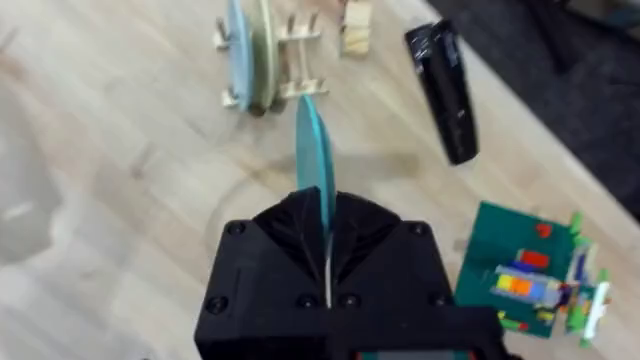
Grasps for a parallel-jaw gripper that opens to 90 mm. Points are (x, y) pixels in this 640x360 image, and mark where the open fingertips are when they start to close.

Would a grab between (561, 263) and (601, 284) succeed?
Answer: Yes

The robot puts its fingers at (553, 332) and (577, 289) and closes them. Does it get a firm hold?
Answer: No

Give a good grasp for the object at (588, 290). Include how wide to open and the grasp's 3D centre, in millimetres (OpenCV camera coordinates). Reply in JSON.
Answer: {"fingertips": [[519, 303], [533, 266]], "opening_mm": 49, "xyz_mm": [254, 139, 459]}

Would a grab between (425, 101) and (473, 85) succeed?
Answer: Yes

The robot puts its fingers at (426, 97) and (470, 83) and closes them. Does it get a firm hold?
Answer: Yes

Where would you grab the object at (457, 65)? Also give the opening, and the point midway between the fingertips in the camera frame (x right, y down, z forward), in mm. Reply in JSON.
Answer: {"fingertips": [[421, 90], [473, 83]], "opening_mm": 70, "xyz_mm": [152, -109, 453]}

